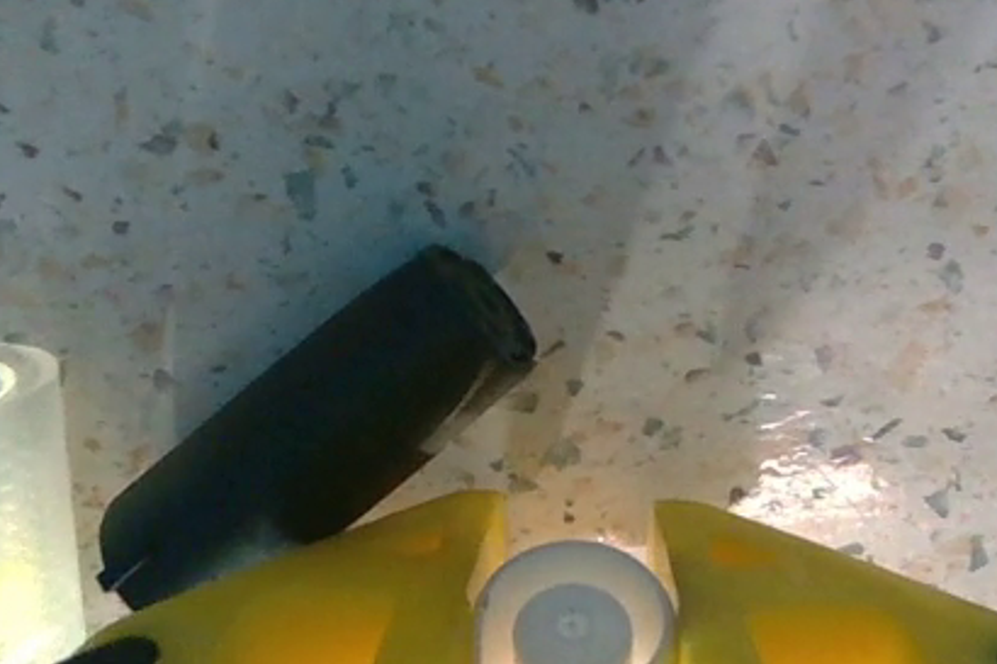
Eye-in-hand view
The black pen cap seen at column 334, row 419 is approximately 1.5 cm in width.
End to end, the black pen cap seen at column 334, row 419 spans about 4.0 cm.
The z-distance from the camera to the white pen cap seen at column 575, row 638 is 7.7 cm.
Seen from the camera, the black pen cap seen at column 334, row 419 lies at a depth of 7.4 cm.
